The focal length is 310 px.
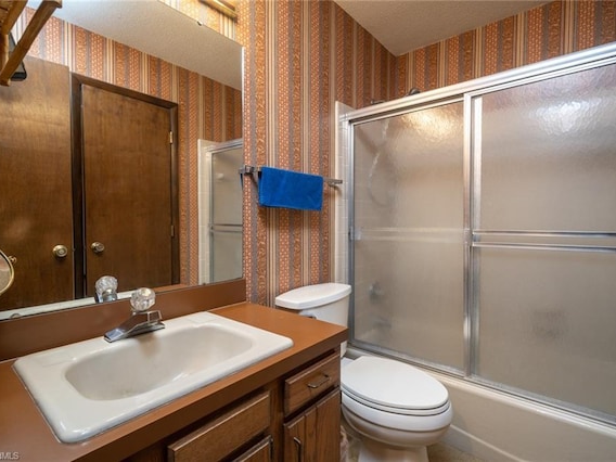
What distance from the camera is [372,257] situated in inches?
75.3

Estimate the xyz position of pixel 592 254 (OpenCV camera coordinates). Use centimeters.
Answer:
(122, 10, 127)

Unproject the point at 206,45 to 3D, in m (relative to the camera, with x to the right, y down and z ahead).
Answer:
(-0.39, -0.73, 1.22)

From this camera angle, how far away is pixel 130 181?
1004 millimetres

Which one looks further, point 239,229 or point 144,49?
point 239,229

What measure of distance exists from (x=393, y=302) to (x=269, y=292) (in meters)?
0.85

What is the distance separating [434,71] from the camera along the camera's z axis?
2.20 metres

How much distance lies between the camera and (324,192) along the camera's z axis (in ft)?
5.86

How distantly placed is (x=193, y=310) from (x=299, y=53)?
131cm

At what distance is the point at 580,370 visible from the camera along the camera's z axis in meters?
1.31

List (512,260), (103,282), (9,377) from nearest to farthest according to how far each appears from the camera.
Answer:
(9,377), (103,282), (512,260)

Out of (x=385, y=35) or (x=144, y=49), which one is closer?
(x=144, y=49)

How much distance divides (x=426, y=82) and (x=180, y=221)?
80.0 inches

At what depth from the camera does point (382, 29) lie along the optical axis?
203 centimetres

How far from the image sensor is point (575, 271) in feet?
4.29

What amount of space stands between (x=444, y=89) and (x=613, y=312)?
125 cm

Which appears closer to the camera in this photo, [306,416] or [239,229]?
[306,416]

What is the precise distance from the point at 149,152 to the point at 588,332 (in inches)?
75.0

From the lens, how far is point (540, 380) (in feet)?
4.55

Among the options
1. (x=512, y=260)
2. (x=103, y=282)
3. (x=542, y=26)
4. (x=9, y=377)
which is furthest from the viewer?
(x=542, y=26)

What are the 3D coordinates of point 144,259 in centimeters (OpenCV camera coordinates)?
(-54, 10, 104)

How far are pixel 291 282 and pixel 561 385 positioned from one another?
131 cm

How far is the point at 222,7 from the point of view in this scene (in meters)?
1.26
